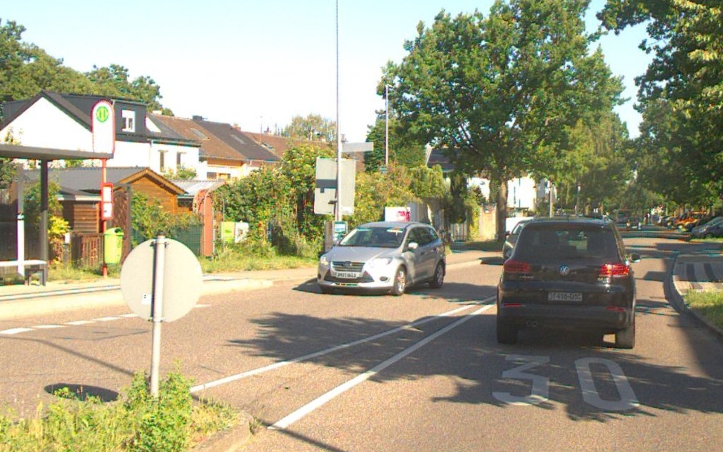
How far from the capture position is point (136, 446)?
6.62 meters

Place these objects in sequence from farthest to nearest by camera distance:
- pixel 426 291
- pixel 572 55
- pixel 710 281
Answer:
1. pixel 572 55
2. pixel 710 281
3. pixel 426 291

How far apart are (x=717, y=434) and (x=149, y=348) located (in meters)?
6.95

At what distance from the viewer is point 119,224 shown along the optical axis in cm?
2919

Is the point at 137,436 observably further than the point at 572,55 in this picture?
No

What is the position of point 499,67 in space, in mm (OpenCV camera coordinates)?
(7008, -7661, 56977)

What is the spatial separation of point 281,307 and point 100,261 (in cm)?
739

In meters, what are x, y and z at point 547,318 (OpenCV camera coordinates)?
(2.35, 1.12, 14.21)

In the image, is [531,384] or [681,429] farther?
[531,384]

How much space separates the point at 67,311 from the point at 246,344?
5.17 m

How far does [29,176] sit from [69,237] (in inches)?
66.5

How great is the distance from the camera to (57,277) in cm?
2318

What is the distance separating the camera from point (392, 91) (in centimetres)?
5797

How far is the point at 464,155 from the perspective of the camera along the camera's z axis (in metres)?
59.5

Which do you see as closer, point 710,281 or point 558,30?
point 710,281

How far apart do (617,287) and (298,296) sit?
9.01 meters

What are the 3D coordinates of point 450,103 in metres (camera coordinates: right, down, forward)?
(4.78, -6.22, 60.41)

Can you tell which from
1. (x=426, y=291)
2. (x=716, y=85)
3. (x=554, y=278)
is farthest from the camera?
(x=426, y=291)

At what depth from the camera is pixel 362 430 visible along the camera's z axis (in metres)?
8.33

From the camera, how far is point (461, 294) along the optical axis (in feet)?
76.2

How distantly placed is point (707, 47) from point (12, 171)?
47.5 feet

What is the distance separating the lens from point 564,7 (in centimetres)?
5503

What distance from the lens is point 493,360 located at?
12.7 m
